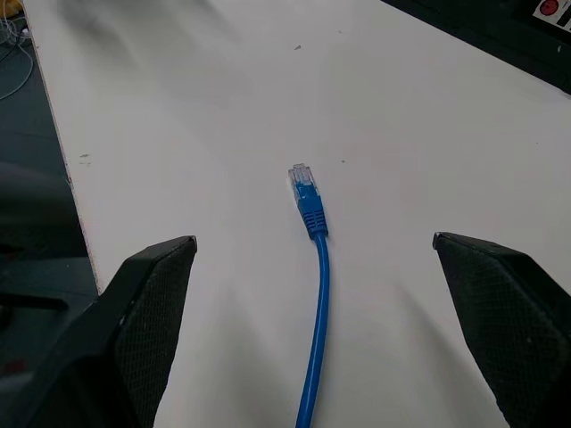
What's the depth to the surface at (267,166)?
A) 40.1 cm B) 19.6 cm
B
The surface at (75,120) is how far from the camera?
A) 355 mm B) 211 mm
B
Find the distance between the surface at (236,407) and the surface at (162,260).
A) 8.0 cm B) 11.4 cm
A
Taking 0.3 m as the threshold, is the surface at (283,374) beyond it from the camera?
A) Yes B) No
B
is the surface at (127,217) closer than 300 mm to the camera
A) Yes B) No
A
